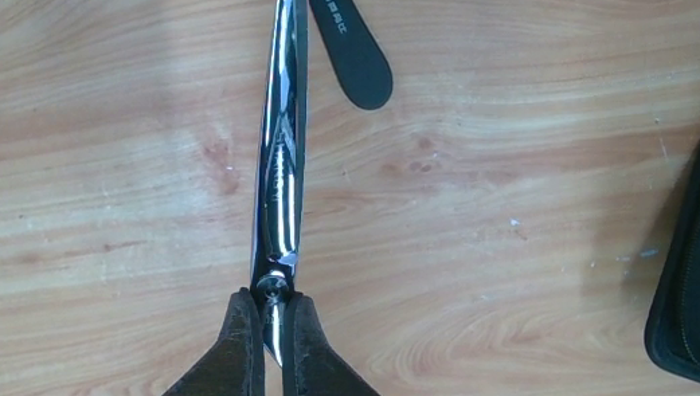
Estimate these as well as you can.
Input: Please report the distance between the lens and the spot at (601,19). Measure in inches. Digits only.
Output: 10
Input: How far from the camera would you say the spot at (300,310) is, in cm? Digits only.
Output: 12
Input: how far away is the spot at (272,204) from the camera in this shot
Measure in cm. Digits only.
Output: 13
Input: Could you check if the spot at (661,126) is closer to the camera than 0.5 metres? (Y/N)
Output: Y.
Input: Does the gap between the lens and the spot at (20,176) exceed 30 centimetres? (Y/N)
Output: N.
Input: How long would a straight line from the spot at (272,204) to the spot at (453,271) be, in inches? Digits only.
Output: 7
